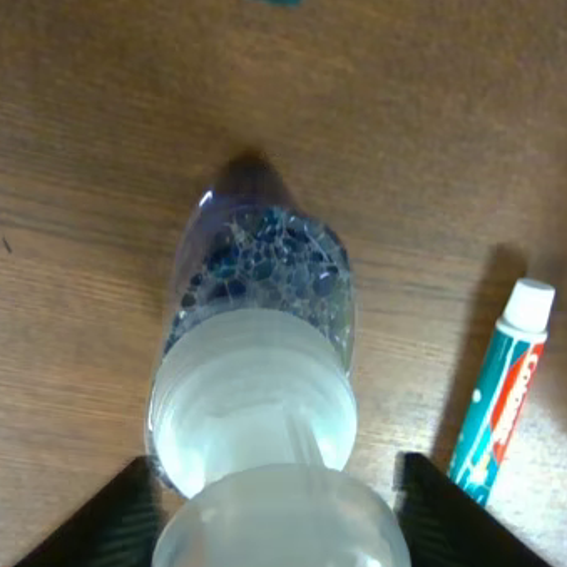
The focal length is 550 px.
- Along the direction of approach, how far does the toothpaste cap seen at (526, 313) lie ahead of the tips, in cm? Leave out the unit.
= 13.5
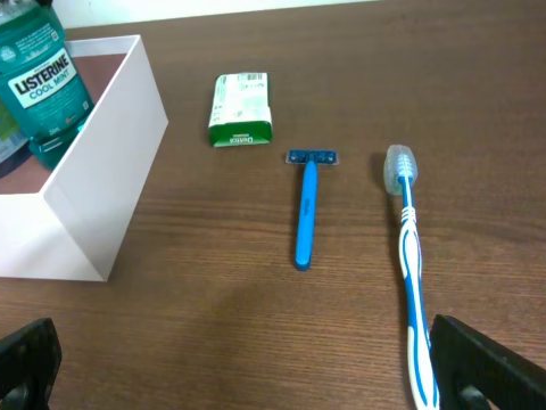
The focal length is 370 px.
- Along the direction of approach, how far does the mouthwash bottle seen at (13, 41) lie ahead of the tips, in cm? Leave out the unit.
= 22.1
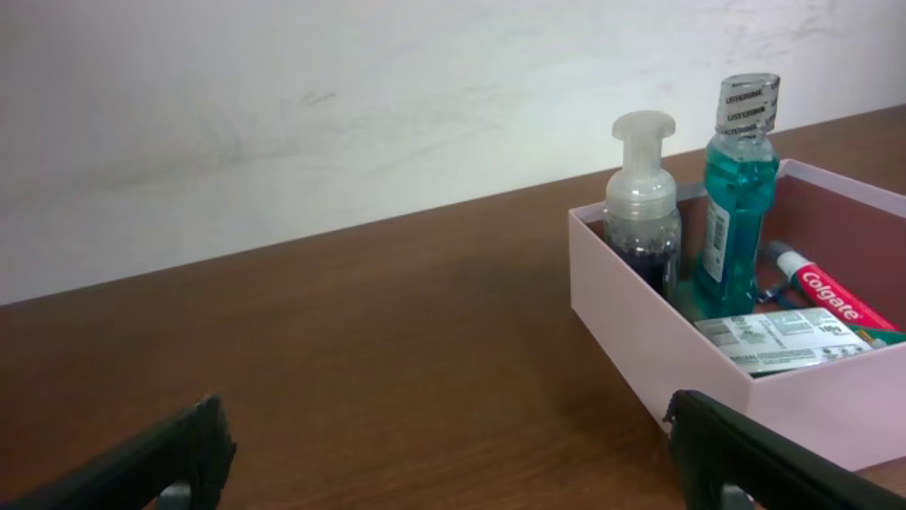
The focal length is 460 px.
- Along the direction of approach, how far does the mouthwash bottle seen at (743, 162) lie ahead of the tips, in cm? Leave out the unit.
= 21.6
